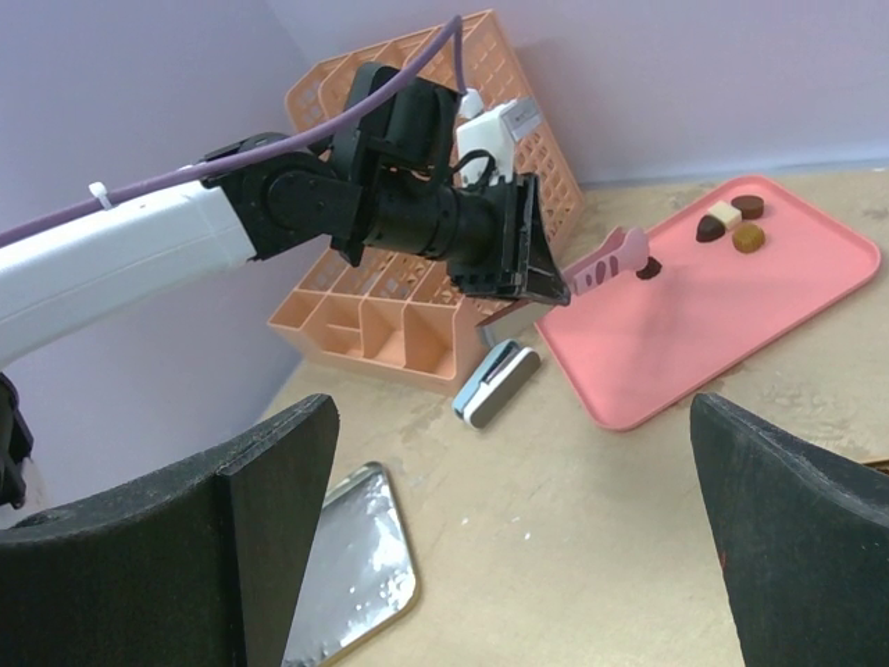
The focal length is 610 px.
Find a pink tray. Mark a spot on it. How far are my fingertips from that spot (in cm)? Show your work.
Where the fingertips would meet: pixel (512, 405), depth ~ 15.0 cm
Pink tray: pixel (647, 336), depth ~ 61.5 cm
Ahead = object depth - fingertip depth = 61.5 - 15.0 = 46.5 cm
Right of the fingertips ~ 13.3 cm
Down from the fingertips ~ -2.3 cm
Distance = sqrt(ahead**2 + right**2 + down**2) = sqrt(46.5**2 + 13.3**2 + (-2.3)**2) = 48.4 cm
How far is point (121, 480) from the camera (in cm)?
75.9
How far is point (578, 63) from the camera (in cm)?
71.1
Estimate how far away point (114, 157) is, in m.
0.718
